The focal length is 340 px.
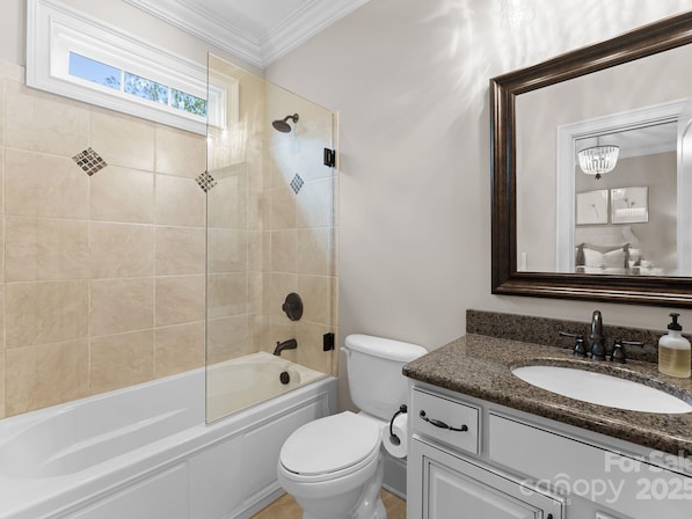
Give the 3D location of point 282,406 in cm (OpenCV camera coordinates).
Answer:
(-33, 76, 175)

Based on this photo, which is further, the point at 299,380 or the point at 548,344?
the point at 299,380

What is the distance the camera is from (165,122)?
2075 mm

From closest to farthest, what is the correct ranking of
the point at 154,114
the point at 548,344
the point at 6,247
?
the point at 548,344, the point at 6,247, the point at 154,114

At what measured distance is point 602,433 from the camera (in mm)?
711

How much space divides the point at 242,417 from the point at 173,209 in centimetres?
132

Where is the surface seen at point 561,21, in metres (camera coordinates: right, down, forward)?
(0.81, -0.89, 1.24)

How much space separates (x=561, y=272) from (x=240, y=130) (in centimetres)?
157

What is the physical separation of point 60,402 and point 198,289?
875 mm

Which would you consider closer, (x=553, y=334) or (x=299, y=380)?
(x=553, y=334)

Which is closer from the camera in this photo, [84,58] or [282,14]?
[84,58]

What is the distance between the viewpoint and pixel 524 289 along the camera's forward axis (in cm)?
133

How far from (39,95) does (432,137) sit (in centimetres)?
190

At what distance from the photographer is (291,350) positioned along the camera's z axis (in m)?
2.05

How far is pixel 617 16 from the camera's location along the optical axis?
1.13m

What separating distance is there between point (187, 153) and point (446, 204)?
5.49ft

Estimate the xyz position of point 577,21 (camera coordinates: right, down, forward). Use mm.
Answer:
(845, -867, 1205)

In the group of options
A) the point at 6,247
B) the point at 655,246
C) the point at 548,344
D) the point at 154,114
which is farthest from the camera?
the point at 154,114

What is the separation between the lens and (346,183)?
2.01m

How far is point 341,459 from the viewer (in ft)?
4.30

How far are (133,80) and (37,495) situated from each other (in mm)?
2005

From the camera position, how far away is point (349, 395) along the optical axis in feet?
6.67

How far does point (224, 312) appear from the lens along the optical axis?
5.50 feet
